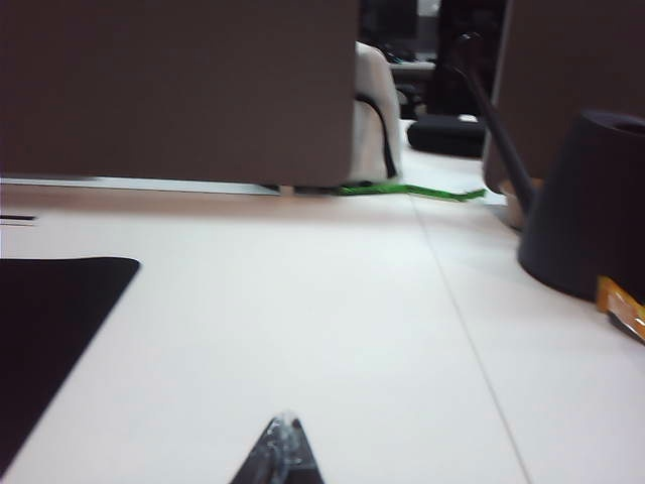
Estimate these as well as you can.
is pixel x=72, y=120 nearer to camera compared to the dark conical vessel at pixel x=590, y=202 No.
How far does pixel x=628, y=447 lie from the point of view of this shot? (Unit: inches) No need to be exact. The camera sees pixel x=628, y=447 at a depth of 12 in.
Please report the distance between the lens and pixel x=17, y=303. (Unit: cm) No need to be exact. Seen from the camera, pixel x=17, y=303 lies at a depth of 42 cm.
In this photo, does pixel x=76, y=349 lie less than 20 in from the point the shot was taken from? Yes.
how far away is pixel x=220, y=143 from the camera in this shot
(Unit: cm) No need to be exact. The z-distance from the camera to pixel x=220, y=143 is 68 cm.
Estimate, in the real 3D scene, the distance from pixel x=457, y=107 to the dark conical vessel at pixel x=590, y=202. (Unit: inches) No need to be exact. From pixel x=457, y=107 to the dark conical vessel at pixel x=590, y=202 it is 109 in.
